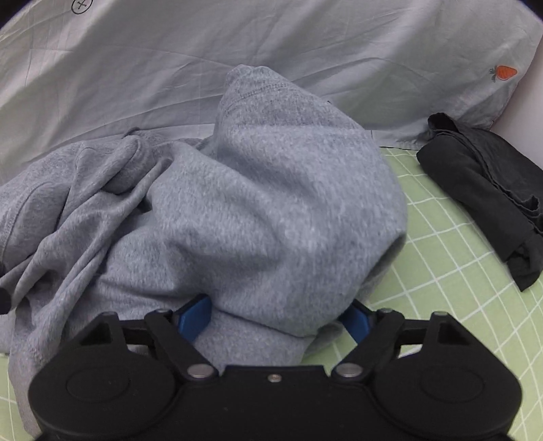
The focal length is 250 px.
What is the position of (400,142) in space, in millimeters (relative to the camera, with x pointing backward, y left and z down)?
(-336, -189, -142)

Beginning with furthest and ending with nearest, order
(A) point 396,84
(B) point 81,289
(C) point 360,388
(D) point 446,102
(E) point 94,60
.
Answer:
(D) point 446,102
(A) point 396,84
(E) point 94,60
(B) point 81,289
(C) point 360,388

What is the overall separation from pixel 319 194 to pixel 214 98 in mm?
238

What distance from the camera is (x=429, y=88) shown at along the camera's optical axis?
0.273 metres

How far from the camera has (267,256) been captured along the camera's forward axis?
3.97 inches

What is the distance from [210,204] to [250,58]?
219 mm

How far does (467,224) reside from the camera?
0.244 meters

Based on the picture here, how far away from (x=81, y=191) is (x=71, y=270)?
6.3cm

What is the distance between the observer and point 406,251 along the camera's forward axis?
8.46 inches

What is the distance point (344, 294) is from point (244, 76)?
159 millimetres

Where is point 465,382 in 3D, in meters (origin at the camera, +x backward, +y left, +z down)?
(-0.041, -0.046, 0.036)

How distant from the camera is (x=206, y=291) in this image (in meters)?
0.117

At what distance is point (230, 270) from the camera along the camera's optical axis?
0.356ft

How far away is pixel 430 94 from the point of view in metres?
0.283

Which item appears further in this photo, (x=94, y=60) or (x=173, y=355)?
(x=94, y=60)

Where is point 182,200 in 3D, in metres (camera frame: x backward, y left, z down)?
(-0.125, 0.050, -0.018)

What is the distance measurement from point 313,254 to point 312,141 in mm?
63

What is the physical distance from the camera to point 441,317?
78mm

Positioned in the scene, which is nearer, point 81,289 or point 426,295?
point 81,289

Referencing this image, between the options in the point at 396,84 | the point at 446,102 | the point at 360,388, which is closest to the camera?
the point at 360,388

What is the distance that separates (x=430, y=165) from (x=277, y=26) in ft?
0.835

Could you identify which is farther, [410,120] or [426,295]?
[410,120]

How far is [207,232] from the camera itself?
112 mm
